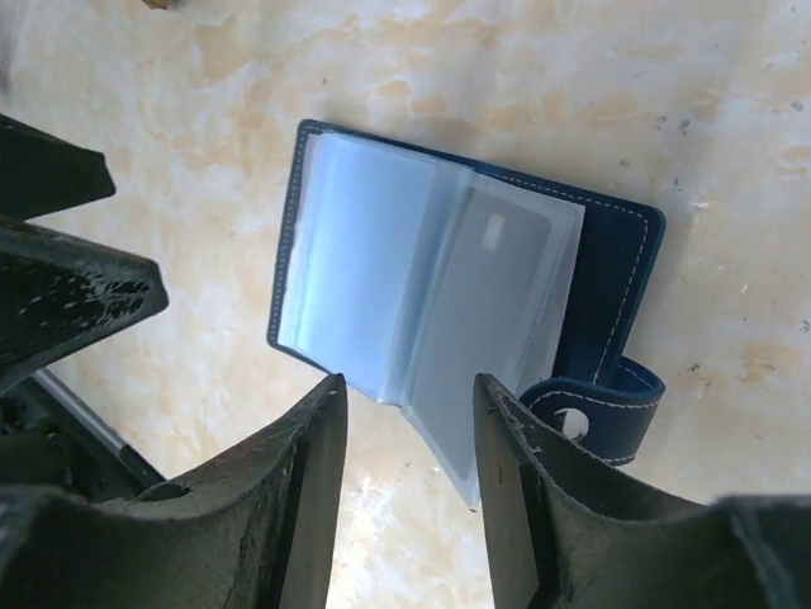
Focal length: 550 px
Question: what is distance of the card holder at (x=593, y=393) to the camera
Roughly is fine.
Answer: 132 mm from the camera.

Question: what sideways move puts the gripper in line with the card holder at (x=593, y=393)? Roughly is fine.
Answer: Best guess: 45 mm to the right.

